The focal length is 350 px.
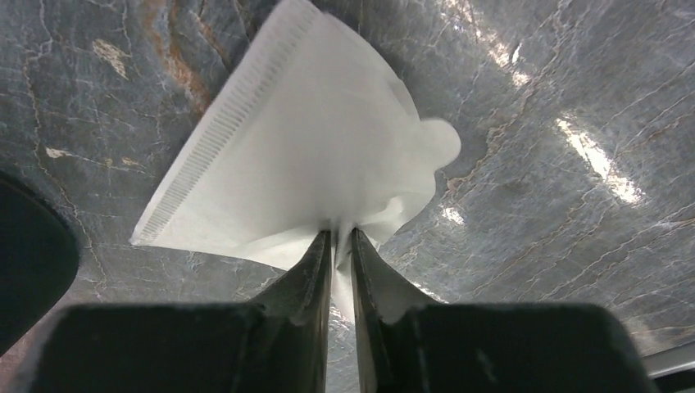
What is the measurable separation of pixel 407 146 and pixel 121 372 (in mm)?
101

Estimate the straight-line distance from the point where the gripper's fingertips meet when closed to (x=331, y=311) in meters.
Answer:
0.059

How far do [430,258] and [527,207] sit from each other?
0.150ft

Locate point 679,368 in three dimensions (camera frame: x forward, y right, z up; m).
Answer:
(0.232, 0.220, -0.113)

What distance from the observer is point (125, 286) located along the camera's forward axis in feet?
0.573

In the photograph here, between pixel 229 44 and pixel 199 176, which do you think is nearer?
pixel 229 44

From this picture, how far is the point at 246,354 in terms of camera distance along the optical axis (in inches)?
1.50

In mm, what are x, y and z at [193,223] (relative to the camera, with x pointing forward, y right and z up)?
(141, -61, -11)

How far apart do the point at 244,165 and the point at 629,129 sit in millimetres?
130

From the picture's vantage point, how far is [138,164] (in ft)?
0.413

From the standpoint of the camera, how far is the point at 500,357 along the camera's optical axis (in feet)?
0.102

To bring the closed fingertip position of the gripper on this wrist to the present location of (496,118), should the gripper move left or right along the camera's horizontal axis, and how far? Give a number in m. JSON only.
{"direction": "right", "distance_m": 0.050}

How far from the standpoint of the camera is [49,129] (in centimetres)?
11.7

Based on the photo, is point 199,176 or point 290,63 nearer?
point 290,63

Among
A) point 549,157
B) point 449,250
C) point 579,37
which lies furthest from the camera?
point 449,250

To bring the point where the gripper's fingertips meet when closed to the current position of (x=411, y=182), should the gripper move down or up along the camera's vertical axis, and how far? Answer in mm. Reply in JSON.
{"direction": "up", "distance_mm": 23}

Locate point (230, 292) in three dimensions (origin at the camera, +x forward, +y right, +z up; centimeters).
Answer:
(17.8, -5.8, -4.8)

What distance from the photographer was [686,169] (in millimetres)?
127

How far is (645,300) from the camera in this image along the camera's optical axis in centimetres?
18.1

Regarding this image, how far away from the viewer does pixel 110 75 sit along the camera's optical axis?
0.105 meters

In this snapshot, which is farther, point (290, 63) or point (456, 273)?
point (456, 273)

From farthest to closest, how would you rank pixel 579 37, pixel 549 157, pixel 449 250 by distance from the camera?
pixel 449 250 → pixel 549 157 → pixel 579 37

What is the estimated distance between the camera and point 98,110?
0.112 meters

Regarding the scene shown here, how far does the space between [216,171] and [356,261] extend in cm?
5.8

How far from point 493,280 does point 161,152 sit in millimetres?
155

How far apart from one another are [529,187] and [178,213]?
0.135m

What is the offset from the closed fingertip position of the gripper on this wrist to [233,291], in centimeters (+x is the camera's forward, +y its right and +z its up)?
(2.8, -5.4, -3.0)
